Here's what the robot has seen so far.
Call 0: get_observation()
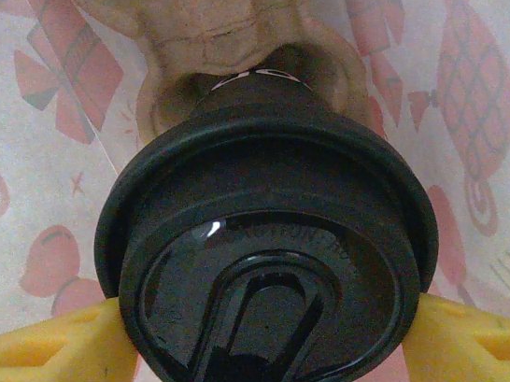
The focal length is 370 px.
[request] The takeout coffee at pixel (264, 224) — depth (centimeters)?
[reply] approx. 6.8 centimetres
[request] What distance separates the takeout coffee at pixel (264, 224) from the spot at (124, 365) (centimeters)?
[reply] approx. 5.1 centimetres
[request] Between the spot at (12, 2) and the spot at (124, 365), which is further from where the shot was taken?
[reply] the spot at (12, 2)
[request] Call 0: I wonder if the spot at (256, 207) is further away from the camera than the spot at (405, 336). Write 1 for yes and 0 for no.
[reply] 0
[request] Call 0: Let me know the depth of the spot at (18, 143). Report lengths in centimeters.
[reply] approx. 11.5 centimetres
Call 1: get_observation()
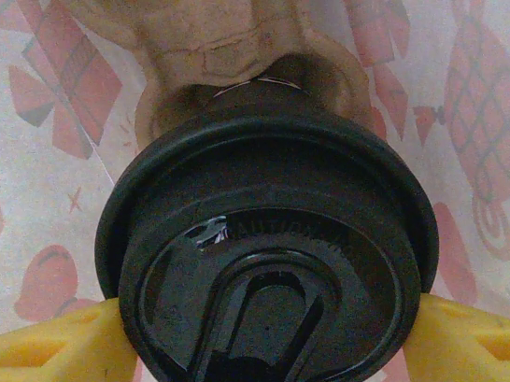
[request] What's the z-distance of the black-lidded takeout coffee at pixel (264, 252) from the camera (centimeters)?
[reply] approx. 7.2 centimetres
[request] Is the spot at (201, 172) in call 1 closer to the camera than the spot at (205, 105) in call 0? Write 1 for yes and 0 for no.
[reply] 1
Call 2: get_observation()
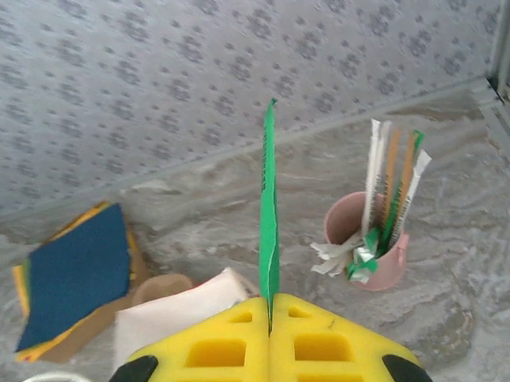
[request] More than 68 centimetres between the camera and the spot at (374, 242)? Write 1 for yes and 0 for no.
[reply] 0
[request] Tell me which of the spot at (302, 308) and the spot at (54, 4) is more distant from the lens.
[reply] the spot at (54, 4)
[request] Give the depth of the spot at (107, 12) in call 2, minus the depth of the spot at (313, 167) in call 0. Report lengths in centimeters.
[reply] 43.9 centimetres
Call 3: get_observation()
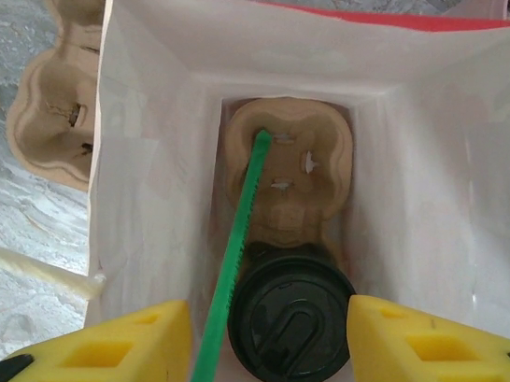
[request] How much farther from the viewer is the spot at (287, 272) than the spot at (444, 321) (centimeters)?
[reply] approx. 15.9 centimetres
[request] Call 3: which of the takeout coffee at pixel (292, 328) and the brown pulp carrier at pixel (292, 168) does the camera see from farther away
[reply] the brown pulp carrier
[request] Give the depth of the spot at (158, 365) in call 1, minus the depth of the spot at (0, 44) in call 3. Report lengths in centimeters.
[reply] -24.7 centimetres
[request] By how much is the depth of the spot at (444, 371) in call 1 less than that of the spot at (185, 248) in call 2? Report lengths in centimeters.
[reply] 58.7 centimetres
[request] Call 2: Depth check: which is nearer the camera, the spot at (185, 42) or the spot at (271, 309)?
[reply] the spot at (271, 309)
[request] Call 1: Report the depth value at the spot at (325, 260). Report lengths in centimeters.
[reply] approx. 7.3 centimetres
